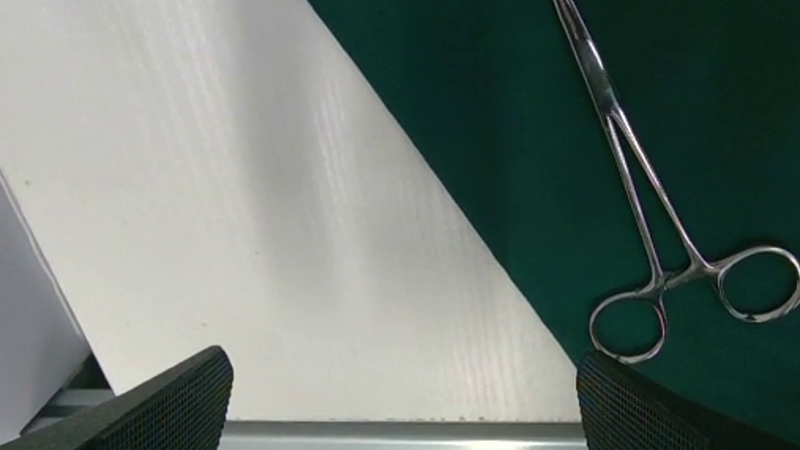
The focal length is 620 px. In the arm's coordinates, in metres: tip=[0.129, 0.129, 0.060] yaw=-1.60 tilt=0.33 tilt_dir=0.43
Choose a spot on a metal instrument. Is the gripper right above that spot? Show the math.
Metal instrument: pixel (616, 125)
Going straight down, the gripper lands at: (431, 258)
Error right in the image ≈ 0.049 m
Error up in the image ≈ 0.046 m
Image right, in the arm's axes = (cos(yaw), sin(yaw)) = (cos(-1.60), sin(-1.60)) = (-0.029, -1.000)
Image up, in the arm's axes = (-sin(yaw), cos(yaw)) = (1.000, -0.029)
Move = error right * image right + error up * image up = 0.049 * (-0.029, -1.000) + 0.046 * (1.000, -0.029) = (0.045, -0.050) m
New position = tip + move = (0.129, 0.129) + (0.045, -0.050) = (0.174, 0.079) m
Distance to move = sqrt(0.045^2 + (-0.050)^2) = 0.067 m
Lined up (within 0.02 m)? 0.067 >= 0.02, so no
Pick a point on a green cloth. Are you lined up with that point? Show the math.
Green cloth: pixel (732, 11)
Going straight down, the gripper lands at: (431, 258)
Error right in the image ≈ 0.071 m
Error up in the image ≈ 0.075 m
Image right, in the arm's axes = (cos(yaw), sin(yaw)) = (cos(-1.60), sin(-1.60)) = (-0.029, -1.000)
Image up, in the arm's axes = (-sin(yaw), cos(yaw)) = (1.000, -0.029)
Move = error right * image right + error up * image up = 0.071 * (-0.029, -1.000) + 0.075 * (1.000, -0.029) = (0.073, -0.073) m
New position = tip + move = (0.129, 0.129) + (0.073, -0.073) = (0.202, 0.056) m
Distance to move = sqrt(0.073^2 + (-0.073)^2) = 0.103 m
Lined up (within 0.02 m)? 0.103 >= 0.02, so no
